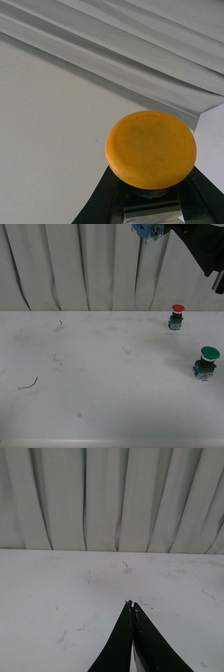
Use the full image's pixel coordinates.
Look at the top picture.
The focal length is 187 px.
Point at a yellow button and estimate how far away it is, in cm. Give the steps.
Position in the image: (151, 148)
Endpoints: (120, 119), (181, 180)
Span in the image = √((181 - 120)² + (180 - 119)²) = 86 px
Real span ≈ 3.3 cm
Distance = focal length × real span / span in the image = 187 × 3.3 / 86 = 7.2 cm
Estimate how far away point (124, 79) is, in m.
0.78
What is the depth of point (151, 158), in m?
0.07
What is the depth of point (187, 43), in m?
0.48
